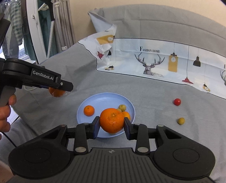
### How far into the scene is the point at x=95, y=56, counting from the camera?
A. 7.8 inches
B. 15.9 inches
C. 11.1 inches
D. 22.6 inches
D. 22.6 inches

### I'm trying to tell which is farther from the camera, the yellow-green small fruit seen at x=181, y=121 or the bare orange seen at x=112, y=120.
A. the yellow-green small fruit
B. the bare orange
A. the yellow-green small fruit

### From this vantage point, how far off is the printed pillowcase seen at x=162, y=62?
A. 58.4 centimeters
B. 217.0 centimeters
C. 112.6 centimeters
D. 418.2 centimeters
A. 58.4 centimeters

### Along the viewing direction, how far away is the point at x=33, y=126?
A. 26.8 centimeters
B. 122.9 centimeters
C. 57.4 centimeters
A. 26.8 centimeters

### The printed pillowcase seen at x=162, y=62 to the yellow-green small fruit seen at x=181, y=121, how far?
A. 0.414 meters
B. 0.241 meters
A. 0.414 meters

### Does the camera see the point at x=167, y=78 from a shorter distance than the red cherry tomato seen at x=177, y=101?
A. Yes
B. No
B. No

